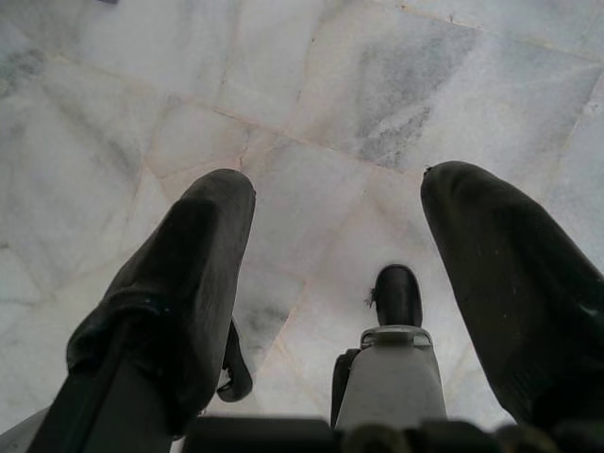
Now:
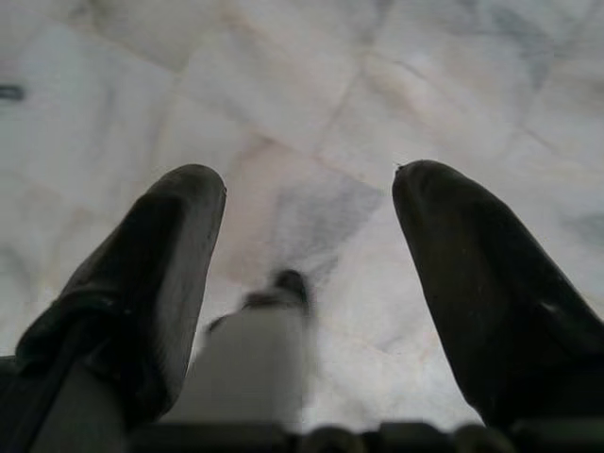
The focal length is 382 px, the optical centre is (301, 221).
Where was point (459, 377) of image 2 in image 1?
on the gripper
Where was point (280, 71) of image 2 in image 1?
out of view
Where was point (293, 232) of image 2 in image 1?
[380, 88]
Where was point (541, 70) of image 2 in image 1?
out of view
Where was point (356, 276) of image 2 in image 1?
[451, 126]
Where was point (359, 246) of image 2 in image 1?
[453, 93]
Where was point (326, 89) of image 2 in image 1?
out of view
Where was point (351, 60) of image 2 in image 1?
out of view
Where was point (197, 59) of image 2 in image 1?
out of view
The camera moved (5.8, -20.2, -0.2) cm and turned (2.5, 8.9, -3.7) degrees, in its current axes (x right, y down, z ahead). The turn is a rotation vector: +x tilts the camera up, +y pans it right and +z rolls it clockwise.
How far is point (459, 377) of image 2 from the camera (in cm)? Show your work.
Same point in image 1: it moves with the camera, so can't triangulate
Depth ≈ 8.3 cm
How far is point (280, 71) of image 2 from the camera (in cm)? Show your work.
Same point in image 1: out of view, so can't triangulate
Depth ≈ 65.5 cm
